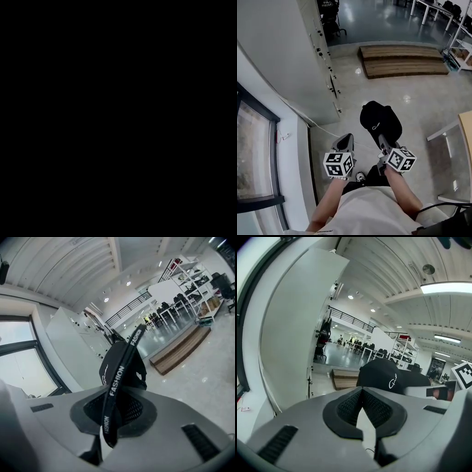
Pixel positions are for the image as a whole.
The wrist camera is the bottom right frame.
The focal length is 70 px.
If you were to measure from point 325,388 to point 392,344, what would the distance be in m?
6.763

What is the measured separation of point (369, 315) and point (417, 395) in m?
9.218

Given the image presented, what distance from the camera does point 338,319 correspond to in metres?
6.772

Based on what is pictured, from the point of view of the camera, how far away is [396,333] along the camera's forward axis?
7.652 m

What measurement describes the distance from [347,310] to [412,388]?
826.7 centimetres

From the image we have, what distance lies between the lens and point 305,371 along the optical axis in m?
0.508

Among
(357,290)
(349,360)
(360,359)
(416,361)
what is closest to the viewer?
(357,290)

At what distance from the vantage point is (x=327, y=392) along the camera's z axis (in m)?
1.308

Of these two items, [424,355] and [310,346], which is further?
[424,355]

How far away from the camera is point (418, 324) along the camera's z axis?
7.562 ft

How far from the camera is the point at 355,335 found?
8098 millimetres

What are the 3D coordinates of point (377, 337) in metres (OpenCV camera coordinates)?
(2.682, -1.966, 7.637)

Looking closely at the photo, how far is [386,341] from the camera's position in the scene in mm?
6726

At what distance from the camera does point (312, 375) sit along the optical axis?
5.475ft

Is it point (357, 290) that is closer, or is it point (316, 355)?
point (357, 290)

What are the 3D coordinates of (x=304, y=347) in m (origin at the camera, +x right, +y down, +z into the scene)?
(-0.371, -0.048, 0.461)

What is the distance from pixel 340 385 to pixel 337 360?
123.2 cm
